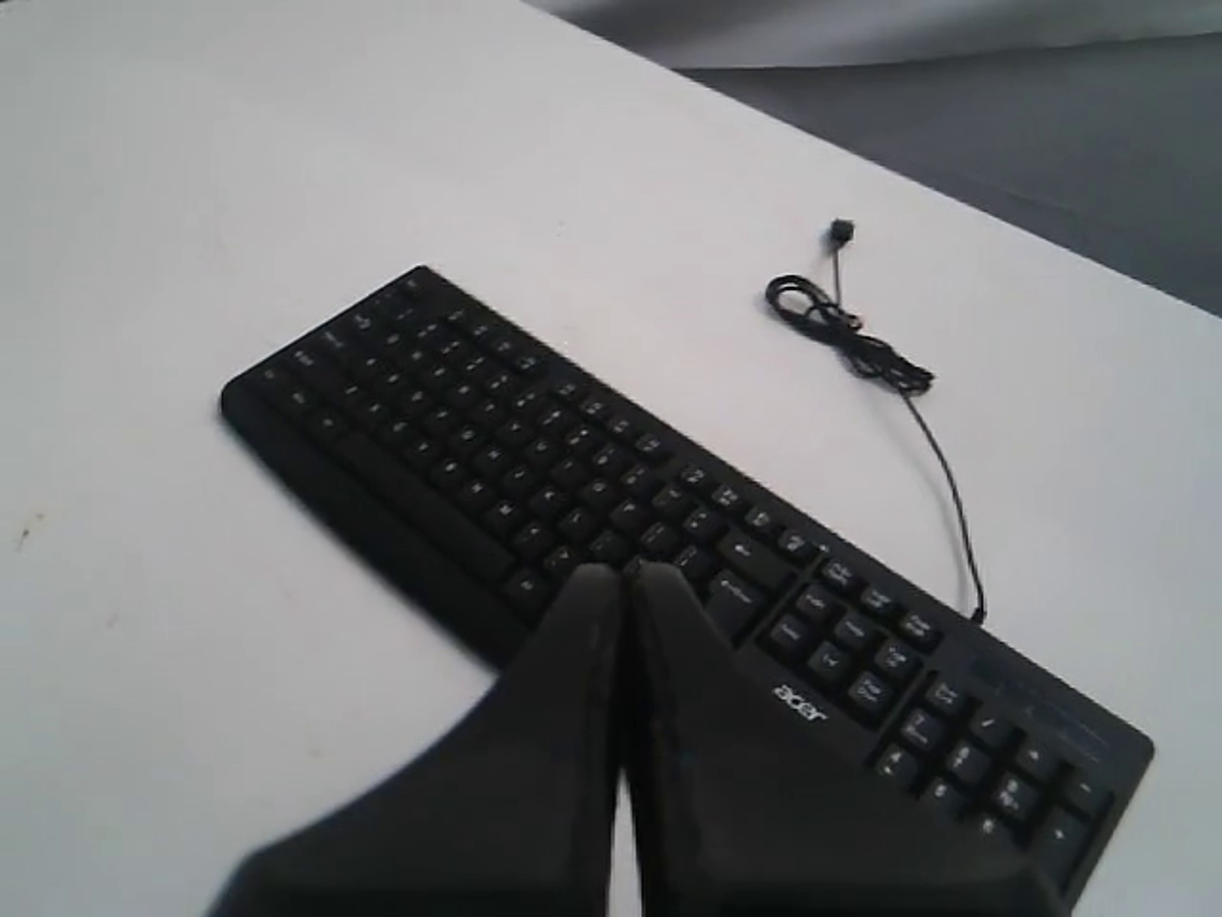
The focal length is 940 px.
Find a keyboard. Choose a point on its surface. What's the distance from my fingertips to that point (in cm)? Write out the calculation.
Where the fingertips would meet: at (621, 684), depth ≈ 12.0 cm
Keyboard: at (478, 467), depth ≈ 45.2 cm
Ahead = object depth - fingertip depth = 45.2 - 12.0 = 33.2 cm
Right of the fingertips ≈ -6.5 cm
Down from the fingertips ≈ -1.1 cm
Straight-line distance = √(ahead² + right² + down²) = √(33.2² + (-6.5)² + (-1.1)²) = 33.8 cm
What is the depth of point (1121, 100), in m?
0.797
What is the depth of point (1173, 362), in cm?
55.1
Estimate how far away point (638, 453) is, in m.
0.458
